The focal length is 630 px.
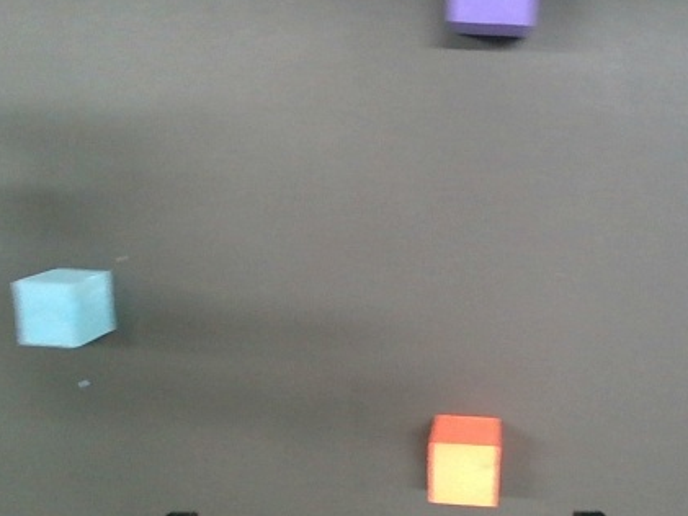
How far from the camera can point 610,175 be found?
534 millimetres

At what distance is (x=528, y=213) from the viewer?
556mm

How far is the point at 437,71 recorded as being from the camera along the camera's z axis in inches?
21.80

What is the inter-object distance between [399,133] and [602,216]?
0.19 m

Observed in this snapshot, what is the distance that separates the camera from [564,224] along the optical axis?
1.805 feet

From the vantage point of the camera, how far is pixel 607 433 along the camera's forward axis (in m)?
0.57

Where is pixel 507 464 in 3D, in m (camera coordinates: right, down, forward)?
(0.162, 0.205, 0.601)

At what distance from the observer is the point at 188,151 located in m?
0.62

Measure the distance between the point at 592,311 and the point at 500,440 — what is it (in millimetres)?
156

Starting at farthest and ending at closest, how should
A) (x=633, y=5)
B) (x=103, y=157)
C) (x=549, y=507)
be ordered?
(x=103, y=157)
(x=549, y=507)
(x=633, y=5)

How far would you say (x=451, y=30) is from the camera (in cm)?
54.5

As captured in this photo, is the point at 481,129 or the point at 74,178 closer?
the point at 481,129

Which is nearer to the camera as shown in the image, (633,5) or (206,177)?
(633,5)

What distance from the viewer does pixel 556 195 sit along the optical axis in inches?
21.56

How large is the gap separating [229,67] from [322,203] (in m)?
0.14

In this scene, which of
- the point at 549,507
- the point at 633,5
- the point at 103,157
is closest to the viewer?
the point at 633,5

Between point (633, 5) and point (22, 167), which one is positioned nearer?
point (633, 5)

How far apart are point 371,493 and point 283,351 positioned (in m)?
0.17

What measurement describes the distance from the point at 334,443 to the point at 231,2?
42.4cm

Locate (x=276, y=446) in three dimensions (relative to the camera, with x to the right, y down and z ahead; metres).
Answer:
(-0.069, 0.196, 0.654)

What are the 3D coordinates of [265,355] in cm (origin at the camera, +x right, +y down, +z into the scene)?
(-7.7, 9.8, 63.9)

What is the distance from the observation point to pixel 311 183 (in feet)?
1.96

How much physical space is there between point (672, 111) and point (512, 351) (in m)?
0.25
